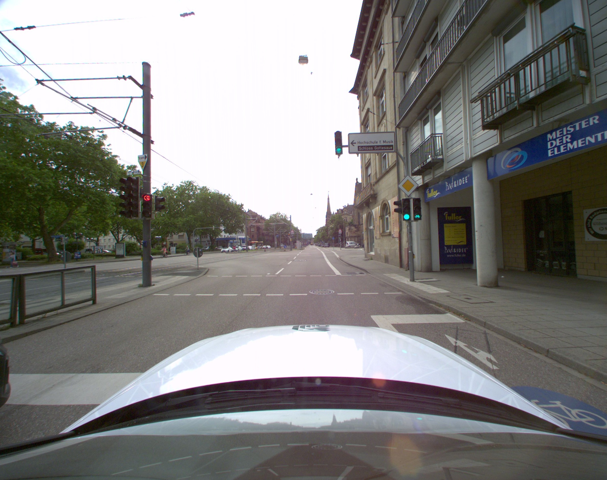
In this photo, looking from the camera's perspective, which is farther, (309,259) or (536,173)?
(309,259)

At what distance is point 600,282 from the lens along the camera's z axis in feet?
21.8

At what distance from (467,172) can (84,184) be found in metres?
36.7

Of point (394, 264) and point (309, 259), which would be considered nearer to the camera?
point (394, 264)

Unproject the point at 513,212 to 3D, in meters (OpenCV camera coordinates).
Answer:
(9.03, -1.14, 9.96)

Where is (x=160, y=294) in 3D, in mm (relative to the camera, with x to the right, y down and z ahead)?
(-4410, 1633, 6779)

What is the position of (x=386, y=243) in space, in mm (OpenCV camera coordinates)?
(4982, 325, 14463)

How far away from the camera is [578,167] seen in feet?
24.6

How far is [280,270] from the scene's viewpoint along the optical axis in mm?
12734

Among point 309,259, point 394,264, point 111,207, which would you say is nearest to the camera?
point 394,264

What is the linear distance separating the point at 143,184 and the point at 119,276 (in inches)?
228

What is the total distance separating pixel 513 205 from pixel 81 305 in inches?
609

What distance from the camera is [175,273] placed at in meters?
11.0

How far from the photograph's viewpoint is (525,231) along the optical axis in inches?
375

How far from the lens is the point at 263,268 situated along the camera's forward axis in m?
14.3

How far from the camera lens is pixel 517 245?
32.3 feet

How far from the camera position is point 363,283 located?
328 inches

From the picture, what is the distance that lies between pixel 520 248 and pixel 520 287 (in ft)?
14.8

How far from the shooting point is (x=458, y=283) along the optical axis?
24.8ft

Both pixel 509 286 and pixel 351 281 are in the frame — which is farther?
pixel 351 281

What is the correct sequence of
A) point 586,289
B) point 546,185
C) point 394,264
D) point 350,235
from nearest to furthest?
point 586,289 < point 546,185 < point 394,264 < point 350,235

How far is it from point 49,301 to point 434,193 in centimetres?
1331

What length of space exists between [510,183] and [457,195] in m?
2.06
